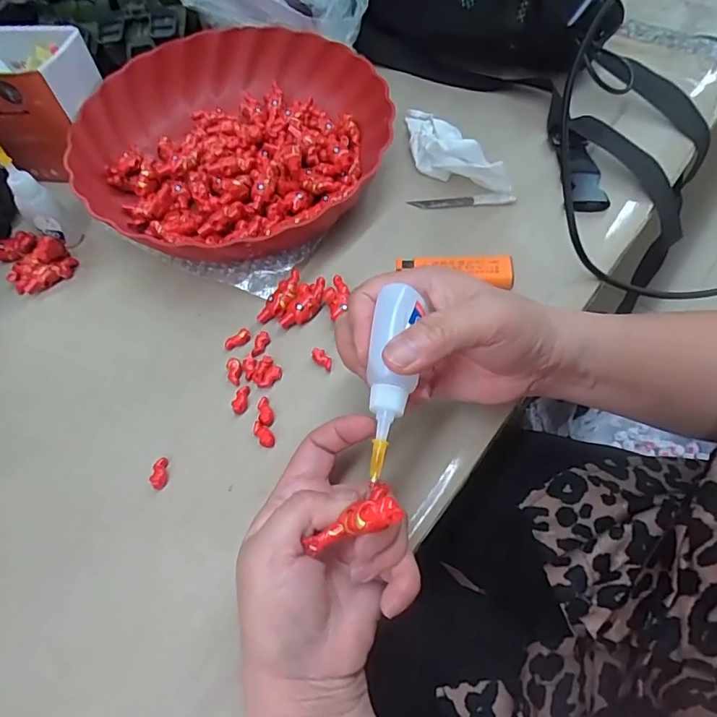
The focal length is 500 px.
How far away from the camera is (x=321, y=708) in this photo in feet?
0.71

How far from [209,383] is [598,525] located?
0.994 ft

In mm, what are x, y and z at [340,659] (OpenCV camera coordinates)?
(-8, 135, 226)

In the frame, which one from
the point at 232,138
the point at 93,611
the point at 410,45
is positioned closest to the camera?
the point at 93,611

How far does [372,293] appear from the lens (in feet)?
0.84

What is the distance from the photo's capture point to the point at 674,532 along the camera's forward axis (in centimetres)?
23.6

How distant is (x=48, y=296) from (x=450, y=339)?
0.33m

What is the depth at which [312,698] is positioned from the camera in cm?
21.5

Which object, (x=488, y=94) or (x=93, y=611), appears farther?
(x=488, y=94)

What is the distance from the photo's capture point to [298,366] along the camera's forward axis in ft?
1.10

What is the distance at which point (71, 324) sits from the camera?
376 mm

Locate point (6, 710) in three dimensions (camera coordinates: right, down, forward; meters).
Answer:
(-0.179, 0.179, 0.256)

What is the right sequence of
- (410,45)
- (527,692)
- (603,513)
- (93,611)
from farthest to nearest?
1. (410,45)
2. (603,513)
3. (527,692)
4. (93,611)

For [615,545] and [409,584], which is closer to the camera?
[409,584]

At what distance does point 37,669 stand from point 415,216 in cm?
37.8

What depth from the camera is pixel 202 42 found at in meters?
0.45

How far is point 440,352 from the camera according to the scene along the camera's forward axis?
0.731 feet

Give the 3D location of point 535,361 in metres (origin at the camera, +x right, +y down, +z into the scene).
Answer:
(0.091, 0.001, 0.260)

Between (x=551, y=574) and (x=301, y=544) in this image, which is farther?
(x=551, y=574)

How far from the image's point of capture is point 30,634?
10.69 inches

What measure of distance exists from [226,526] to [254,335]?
130 millimetres

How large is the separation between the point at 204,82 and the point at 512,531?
475 millimetres

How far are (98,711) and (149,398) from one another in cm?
17.3
